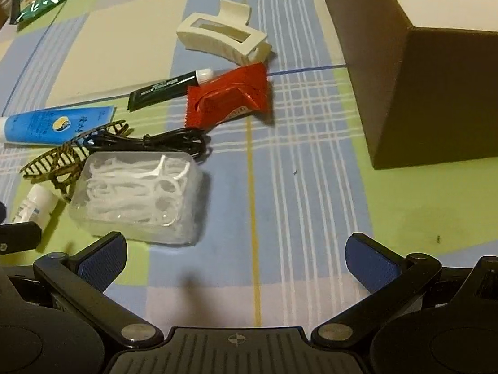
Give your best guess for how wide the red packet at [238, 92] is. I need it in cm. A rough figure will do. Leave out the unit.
3
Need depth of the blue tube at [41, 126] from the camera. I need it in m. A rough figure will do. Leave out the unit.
0.28
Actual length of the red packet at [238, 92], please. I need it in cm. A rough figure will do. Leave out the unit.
7
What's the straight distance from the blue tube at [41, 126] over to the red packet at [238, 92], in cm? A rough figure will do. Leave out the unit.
19
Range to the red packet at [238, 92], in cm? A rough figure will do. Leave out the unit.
24
